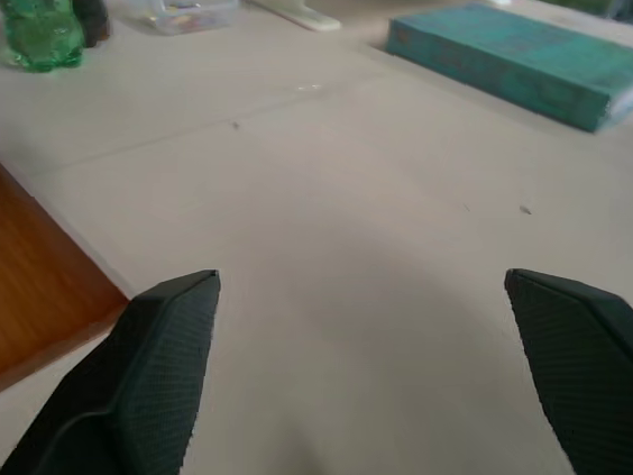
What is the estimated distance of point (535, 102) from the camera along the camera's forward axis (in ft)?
1.302

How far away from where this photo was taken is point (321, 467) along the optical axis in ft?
0.465

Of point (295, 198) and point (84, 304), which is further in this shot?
point (295, 198)

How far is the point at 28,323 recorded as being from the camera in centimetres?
17.5

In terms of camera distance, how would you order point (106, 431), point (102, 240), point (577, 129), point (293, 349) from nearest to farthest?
point (106, 431), point (293, 349), point (102, 240), point (577, 129)

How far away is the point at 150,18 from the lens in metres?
0.492

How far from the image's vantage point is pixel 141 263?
0.213m

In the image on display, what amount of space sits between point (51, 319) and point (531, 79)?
0.406 m

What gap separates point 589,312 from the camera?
0.231 feet

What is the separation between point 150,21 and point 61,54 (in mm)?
148

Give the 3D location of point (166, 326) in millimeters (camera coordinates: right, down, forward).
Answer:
(-24, 14, 71)

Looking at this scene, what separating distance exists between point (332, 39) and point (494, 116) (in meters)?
0.220

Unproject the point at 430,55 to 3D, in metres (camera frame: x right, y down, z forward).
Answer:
(0.116, -0.185, 0.455)

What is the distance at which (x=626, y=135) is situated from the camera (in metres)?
0.364

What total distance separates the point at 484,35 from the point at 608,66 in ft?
0.387

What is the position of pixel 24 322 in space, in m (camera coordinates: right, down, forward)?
(-0.116, 0.034, 0.175)

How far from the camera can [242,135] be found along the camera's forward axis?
0.316m

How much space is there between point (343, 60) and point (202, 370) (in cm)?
41.8

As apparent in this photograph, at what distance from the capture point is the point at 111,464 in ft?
0.195

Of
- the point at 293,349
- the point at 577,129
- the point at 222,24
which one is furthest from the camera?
the point at 222,24

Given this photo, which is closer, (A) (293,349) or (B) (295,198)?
(A) (293,349)

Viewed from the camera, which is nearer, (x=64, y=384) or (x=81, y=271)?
(x=64, y=384)

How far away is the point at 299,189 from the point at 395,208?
2.29 inches
